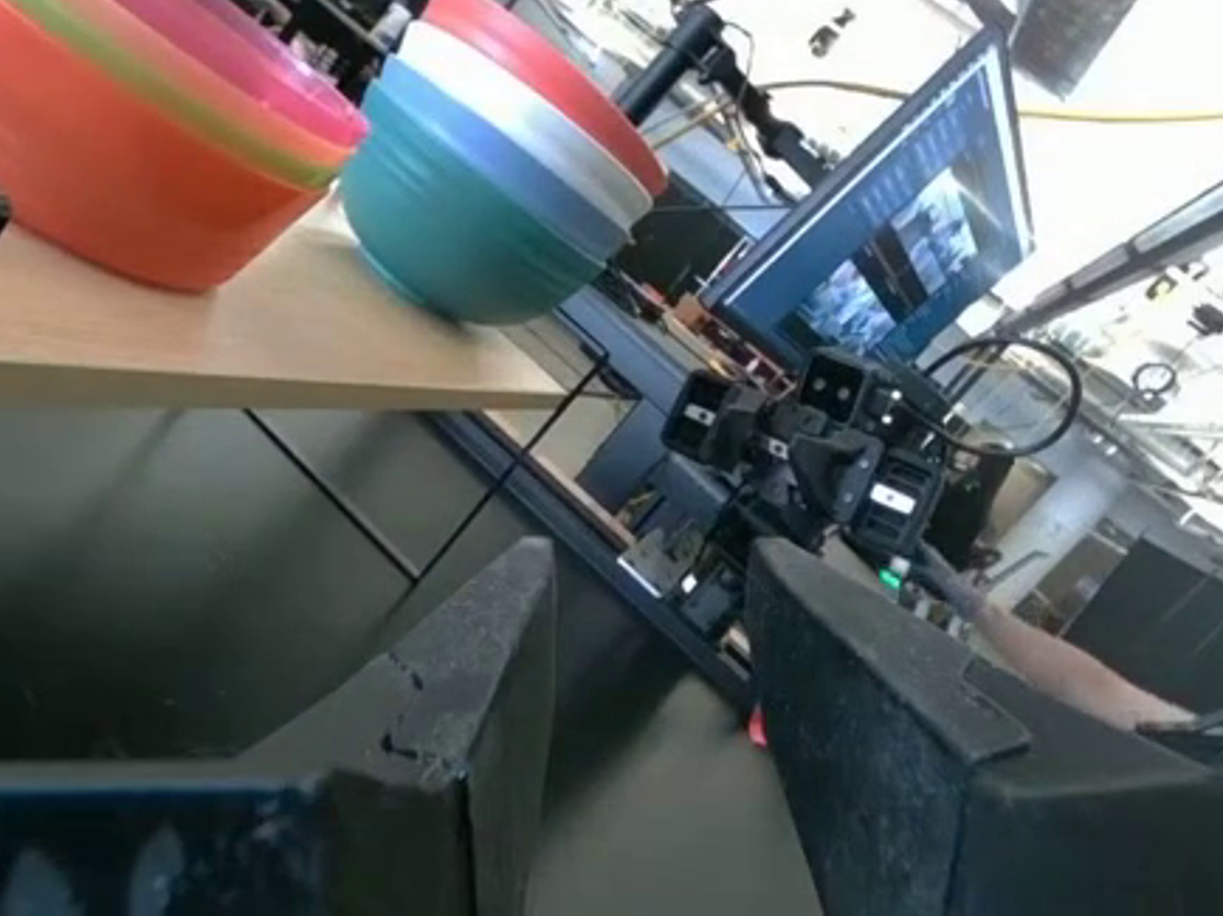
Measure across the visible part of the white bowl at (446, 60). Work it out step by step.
Real size ≈ 13.7 cm
Edge pixels: (409, 31), (648, 211)
Size in the image = sqrt((648 - 409)^2 + (211 - 31)^2) = 299 px
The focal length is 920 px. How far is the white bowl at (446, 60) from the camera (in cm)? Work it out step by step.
Depth = focal length * real size / size in the image = 920 * 13.7 / 299 = 42.2 cm
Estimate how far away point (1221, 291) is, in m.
3.311
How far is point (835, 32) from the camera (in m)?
3.847
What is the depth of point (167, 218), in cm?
23.2
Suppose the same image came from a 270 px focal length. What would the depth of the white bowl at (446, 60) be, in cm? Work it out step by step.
Depth = focal length * real size / size in the image = 270 * 13.7 / 299 = 12.4 cm
